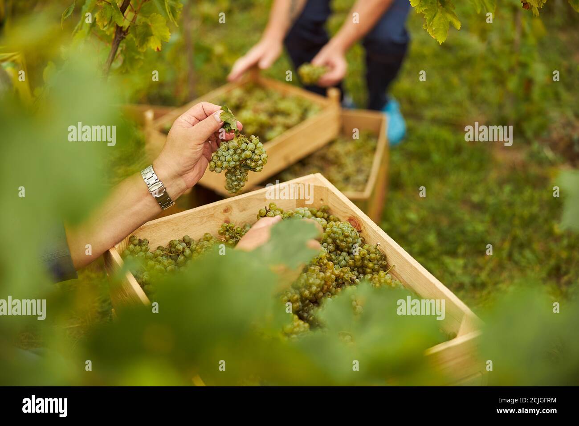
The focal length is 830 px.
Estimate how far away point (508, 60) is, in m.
2.14
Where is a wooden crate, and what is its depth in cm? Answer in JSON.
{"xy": [348, 211], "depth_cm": 124.5}
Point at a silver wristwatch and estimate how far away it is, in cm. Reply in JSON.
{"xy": [156, 188], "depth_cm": 119.0}
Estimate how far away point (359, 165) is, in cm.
187.1
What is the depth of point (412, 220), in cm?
193.9
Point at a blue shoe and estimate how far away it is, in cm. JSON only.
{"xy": [394, 123], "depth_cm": 217.0}
